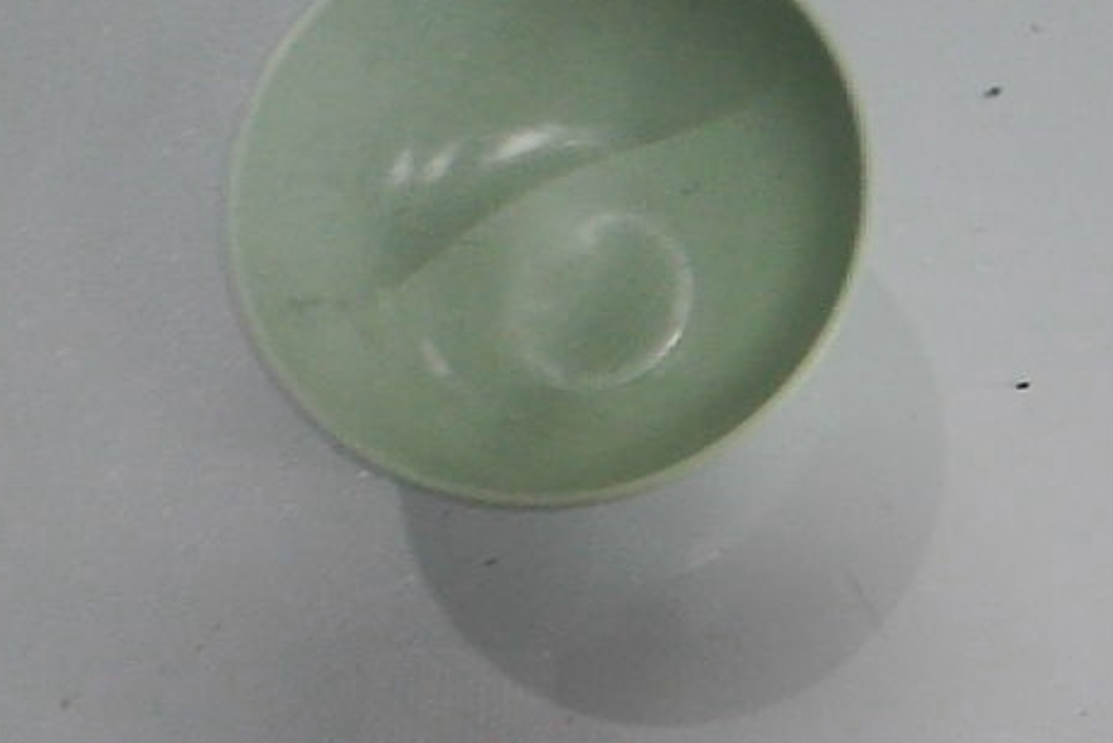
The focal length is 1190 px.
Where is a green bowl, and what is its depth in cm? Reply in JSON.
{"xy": [545, 219], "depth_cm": 31.9}
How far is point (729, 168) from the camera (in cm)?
29.9
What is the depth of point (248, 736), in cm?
29.2
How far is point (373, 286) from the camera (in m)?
0.296
